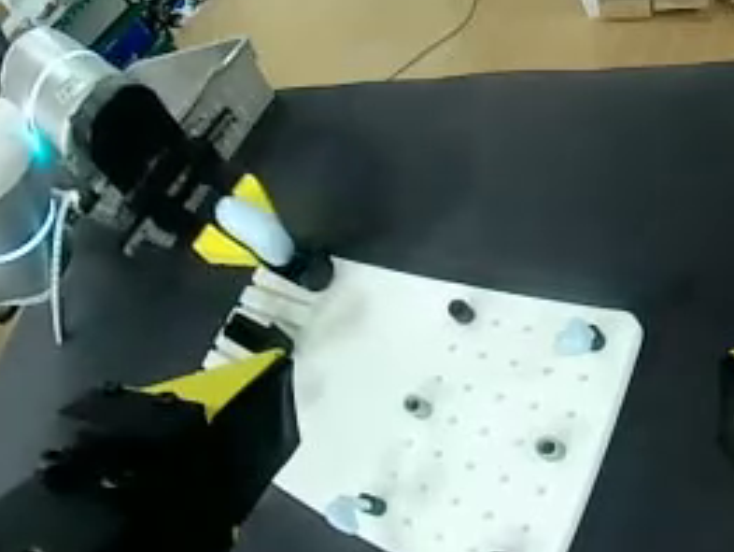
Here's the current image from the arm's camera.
Q1. How far into the scene is point (133, 43), counting from the camera? Reply in plain English.
A1. The scene depth at point (133, 43) is 3.483 m.

Q2. I'd like to know which is nearer the camera: point (519, 4) or point (287, 242). Reply in plain English.
A2. Of point (519, 4) and point (287, 242), the camera is closer to point (287, 242).

Q3. Depth-wise, point (662, 245) or point (312, 304): which comes first? Reply in plain English.
A3. Of the two, point (662, 245) and point (312, 304), the one nearest the camera is point (662, 245).

Q4. between point (696, 402) and point (222, 9) which is further from camera
Reply in plain English.
A4. Seen from the camera, of point (696, 402) and point (222, 9) the further one is point (222, 9).

